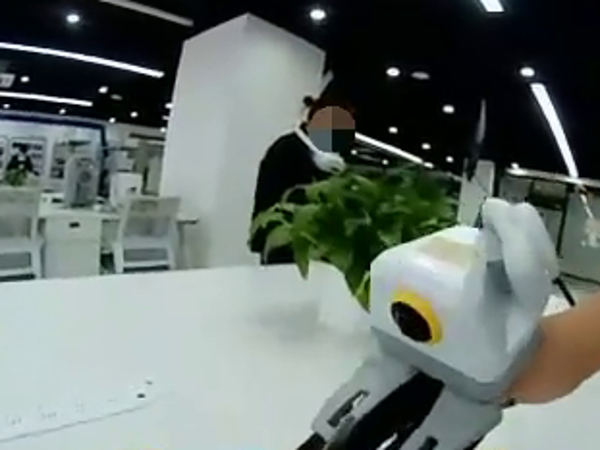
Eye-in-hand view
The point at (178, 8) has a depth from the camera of 3459 mm.
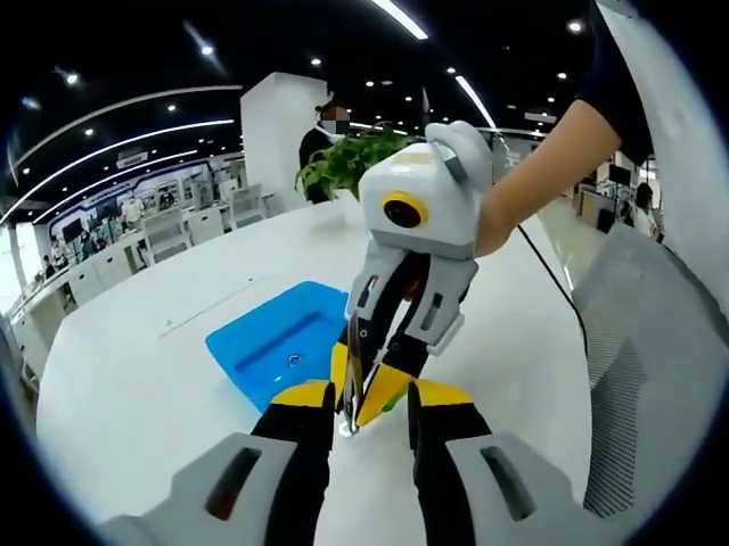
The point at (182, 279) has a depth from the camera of 498 mm.
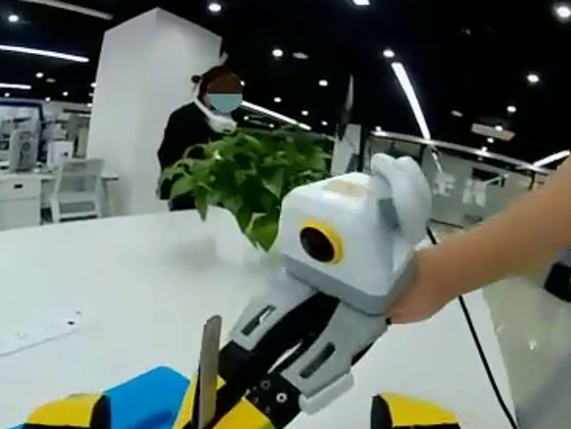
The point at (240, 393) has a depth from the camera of 171 mm.
